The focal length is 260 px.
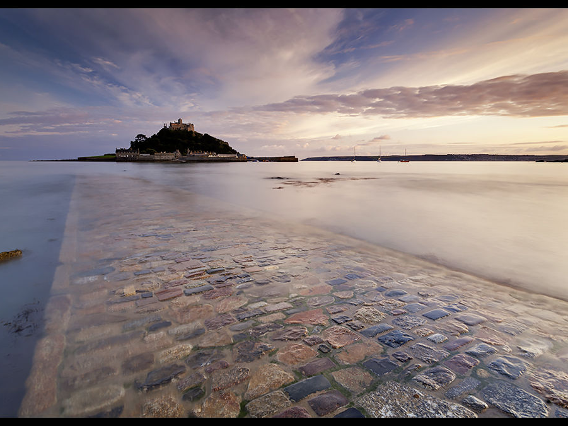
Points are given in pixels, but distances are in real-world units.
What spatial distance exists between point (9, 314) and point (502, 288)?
25.5 ft

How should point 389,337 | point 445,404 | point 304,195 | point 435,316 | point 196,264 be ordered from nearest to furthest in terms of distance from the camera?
point 445,404 < point 389,337 < point 435,316 < point 196,264 < point 304,195

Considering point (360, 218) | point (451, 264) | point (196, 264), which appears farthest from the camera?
point (360, 218)

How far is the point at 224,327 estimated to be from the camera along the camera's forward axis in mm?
3021

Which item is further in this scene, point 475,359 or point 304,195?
point 304,195

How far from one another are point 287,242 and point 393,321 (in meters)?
3.86

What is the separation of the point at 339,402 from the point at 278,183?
2761cm

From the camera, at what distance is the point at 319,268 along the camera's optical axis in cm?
497

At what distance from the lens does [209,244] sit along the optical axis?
6292mm

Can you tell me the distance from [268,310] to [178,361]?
1.23m

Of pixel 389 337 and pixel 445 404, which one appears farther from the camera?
pixel 389 337

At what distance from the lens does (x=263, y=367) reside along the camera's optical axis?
2.38m

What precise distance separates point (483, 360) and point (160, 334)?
133 inches

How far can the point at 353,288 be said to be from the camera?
4.16m

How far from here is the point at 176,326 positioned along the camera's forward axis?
3.03 meters

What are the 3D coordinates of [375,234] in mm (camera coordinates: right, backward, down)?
(2998, -8512, 728)

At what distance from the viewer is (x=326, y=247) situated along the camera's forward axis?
260 inches

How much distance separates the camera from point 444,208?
13900 mm

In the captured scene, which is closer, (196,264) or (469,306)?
(469,306)

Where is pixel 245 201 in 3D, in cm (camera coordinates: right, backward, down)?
(-236, -1561, -69)

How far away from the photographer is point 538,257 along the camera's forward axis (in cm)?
680

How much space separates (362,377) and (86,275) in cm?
477

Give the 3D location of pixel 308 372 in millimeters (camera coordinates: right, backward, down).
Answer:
(222, -2342, 1460)
